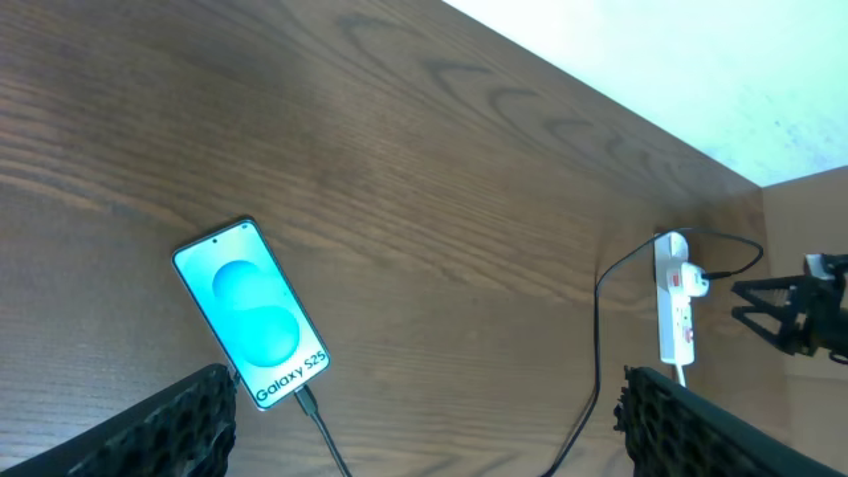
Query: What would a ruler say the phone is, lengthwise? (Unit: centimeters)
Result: 14.5
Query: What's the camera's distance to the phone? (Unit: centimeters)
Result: 34.7
